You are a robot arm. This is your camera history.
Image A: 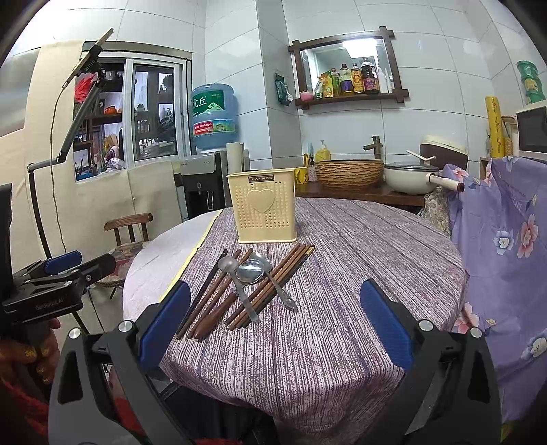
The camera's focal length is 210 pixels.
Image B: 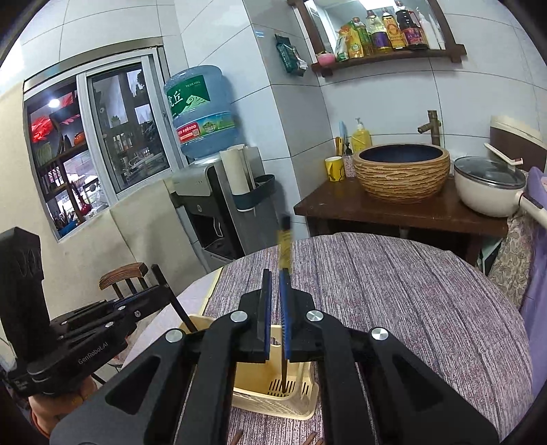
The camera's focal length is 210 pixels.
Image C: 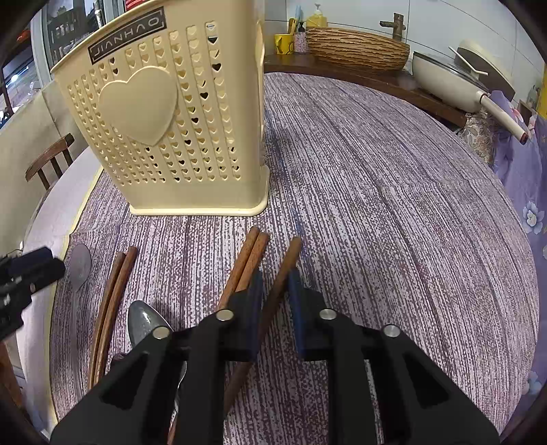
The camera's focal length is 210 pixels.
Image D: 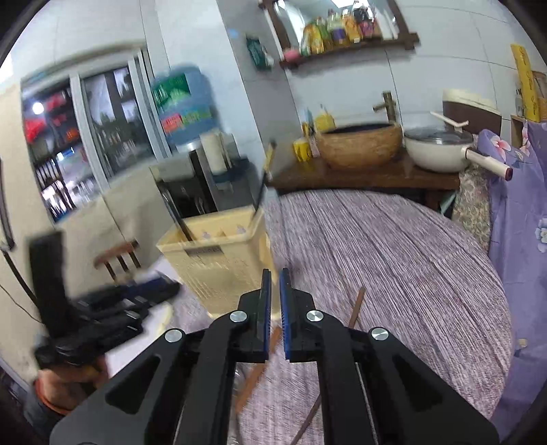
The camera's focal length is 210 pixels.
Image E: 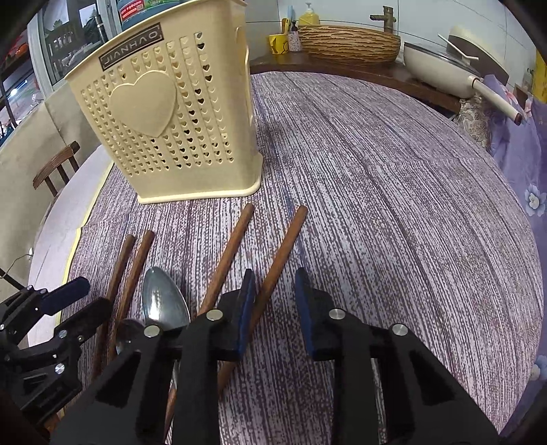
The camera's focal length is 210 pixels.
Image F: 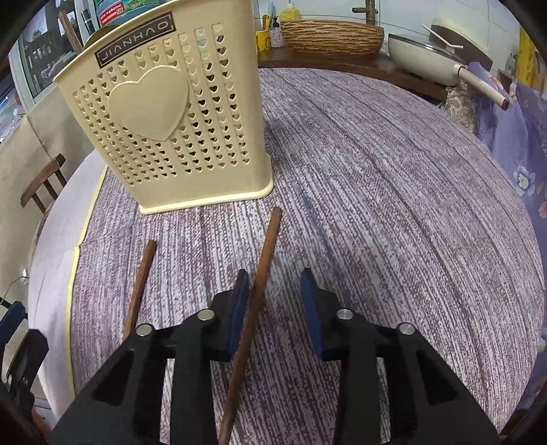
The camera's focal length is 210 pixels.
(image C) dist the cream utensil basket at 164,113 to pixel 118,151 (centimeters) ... 5.4
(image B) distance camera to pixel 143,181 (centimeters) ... 86.2
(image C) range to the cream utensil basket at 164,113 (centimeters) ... 9.1
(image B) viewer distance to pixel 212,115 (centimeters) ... 70.6
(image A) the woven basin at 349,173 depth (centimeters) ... 92.1
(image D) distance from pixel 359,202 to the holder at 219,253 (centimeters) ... 41.7
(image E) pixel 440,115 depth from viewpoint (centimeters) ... 27.3
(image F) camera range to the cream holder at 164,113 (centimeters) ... 10.1
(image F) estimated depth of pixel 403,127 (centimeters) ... 22.9
